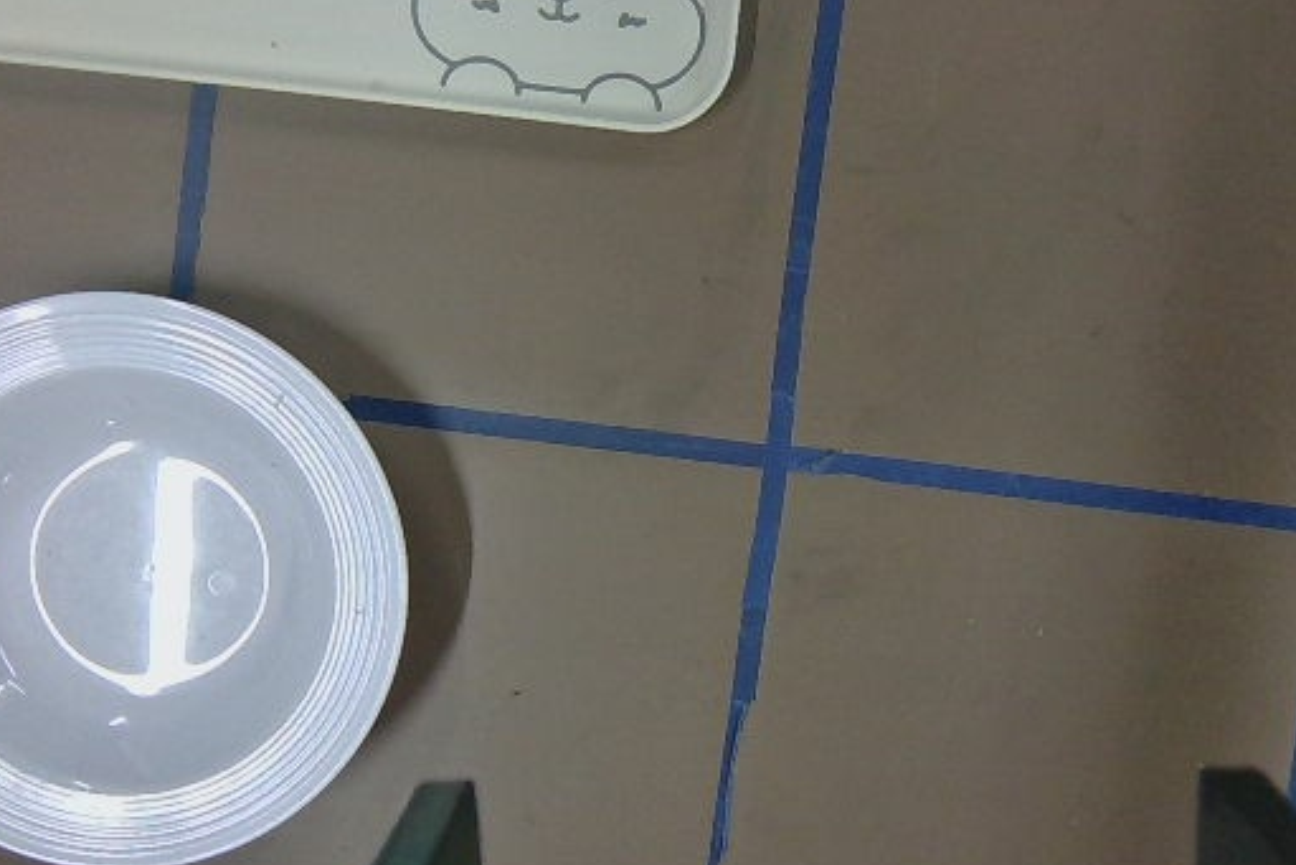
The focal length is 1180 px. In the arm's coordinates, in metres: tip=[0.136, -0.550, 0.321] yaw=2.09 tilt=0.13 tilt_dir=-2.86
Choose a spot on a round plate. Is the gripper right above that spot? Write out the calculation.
Round plate: pixel (166, 546)
Spot straight below the gripper: (753, 525)
Error right in the picture ≈ -0.238 m
Error up in the picture ≈ -0.002 m
Picture right, in the arm's axes = (cos(yaw), sin(yaw)) = (cos(2.09), sin(2.09)) = (-0.496, 0.868)
Picture up, in the arm's axes = (-sin(yaw), cos(yaw)) = (-0.868, -0.496)
Move = error right · picture right + error up · picture up = -0.238 · (-0.496, 0.868) + (-0.002) · (-0.868, -0.496) = (0.120, -0.206) m
Goal = tip + move = (0.136, -0.550) + (0.120, -0.206) = (0.256, -0.756) m
Distance to move = √(0.120² + (-0.206)²) = 0.238 m
Lined up (within 0.02 m)? 0.238 ≥ 0.02, so no
